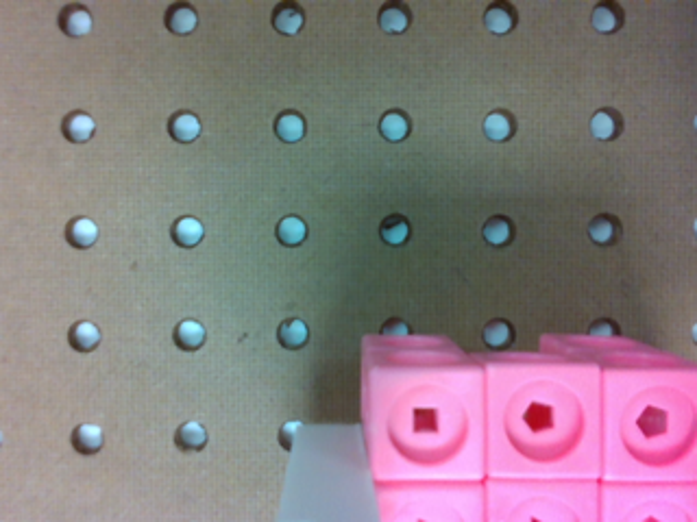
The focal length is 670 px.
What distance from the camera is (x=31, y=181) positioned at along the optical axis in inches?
6.36

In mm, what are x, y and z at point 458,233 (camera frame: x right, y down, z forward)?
(26, -6, 162)

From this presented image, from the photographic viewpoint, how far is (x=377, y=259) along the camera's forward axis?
0.533ft

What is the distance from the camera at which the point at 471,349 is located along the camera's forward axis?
0.16 meters

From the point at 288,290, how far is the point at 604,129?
0.09m

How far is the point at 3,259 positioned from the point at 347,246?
83 mm

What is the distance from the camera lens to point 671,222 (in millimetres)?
162

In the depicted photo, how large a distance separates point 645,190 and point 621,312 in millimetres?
30

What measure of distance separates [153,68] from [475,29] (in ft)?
0.25

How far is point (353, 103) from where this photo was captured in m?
0.16

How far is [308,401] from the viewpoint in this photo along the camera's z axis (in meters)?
0.16

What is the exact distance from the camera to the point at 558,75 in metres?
0.16

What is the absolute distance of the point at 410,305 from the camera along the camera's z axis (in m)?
0.16

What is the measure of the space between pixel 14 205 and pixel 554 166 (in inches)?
5.13

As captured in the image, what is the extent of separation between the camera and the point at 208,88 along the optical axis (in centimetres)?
16.1

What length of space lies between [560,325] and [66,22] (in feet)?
0.46

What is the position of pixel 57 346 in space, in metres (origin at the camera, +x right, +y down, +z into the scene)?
(-0.071, 0.021, 0.164)

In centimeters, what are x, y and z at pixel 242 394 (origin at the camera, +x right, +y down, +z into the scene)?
(-2.6, 3.3, 16.4)
